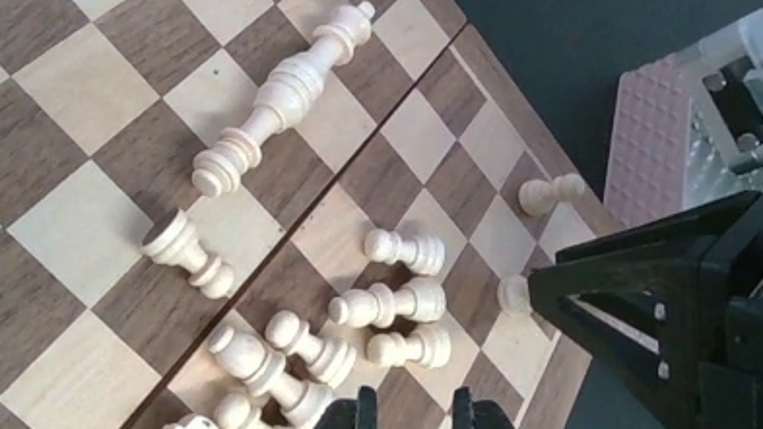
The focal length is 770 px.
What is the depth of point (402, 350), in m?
0.255
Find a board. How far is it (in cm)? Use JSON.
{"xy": [2, 119], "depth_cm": 20.2}
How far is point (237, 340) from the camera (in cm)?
21.6
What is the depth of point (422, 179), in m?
0.297
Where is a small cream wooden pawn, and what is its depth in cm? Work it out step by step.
Position in the image: (239, 352)
Edges: (253, 393), (282, 354)
Size in pixels = √((282 - 253)² + (393 - 354)²) = 49 px
Real size ≈ 1.3 cm
Depth = focal length × real size / size in pixels = 770 × 1.3 / 49 = 20.4 cm
